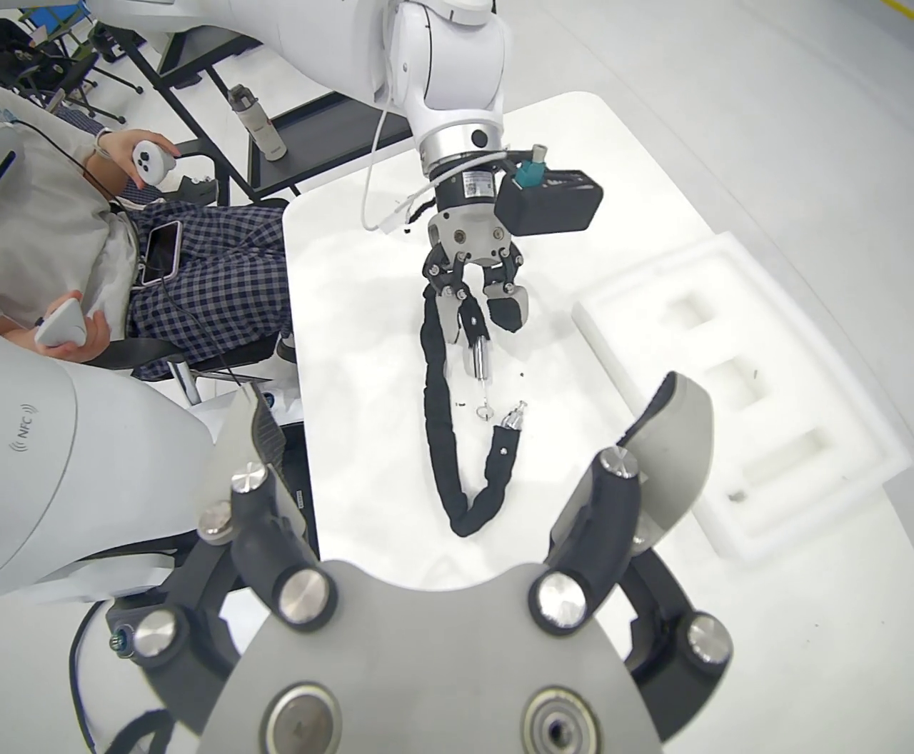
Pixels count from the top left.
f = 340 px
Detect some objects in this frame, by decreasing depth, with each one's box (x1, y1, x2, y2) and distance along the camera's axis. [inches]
1. black metal cart: [109, 26, 411, 205]; 42.1 in
2. white water bottle: [228, 84, 287, 161]; 37.3 in
3. smartphone: [139, 221, 182, 287]; 27.0 in
4. white foam tray: [573, 233, 910, 560]; 12.0 in

